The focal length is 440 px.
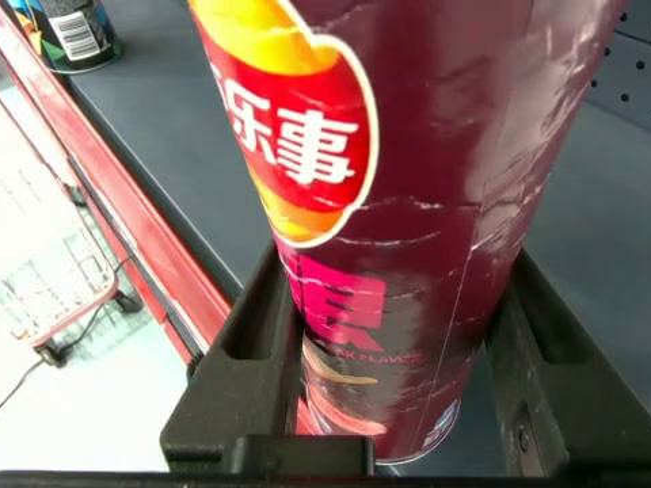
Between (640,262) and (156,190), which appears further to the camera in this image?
(156,190)

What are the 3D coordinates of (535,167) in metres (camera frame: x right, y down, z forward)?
(0.032, -0.012, 0.066)

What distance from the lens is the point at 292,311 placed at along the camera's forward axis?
9.6 cm

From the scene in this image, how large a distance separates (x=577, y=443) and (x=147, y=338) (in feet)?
4.586

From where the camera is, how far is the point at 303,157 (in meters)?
0.061

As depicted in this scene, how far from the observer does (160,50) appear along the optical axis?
1.369 ft

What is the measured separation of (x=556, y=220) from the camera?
25.6 centimetres

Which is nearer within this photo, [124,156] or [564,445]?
[564,445]

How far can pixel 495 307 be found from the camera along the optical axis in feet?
0.323

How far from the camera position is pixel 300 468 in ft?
0.211

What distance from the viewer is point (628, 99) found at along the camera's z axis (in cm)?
30.5

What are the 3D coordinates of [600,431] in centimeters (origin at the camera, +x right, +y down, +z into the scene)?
(4.3, 2.9, 6.7)

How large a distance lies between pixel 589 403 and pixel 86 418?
4.568 feet

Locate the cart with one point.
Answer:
(15, 258)

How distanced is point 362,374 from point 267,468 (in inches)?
1.60

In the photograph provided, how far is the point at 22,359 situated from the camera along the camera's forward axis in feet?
4.380

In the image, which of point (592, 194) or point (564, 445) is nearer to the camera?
point (564, 445)

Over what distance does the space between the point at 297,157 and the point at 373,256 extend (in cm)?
2.1
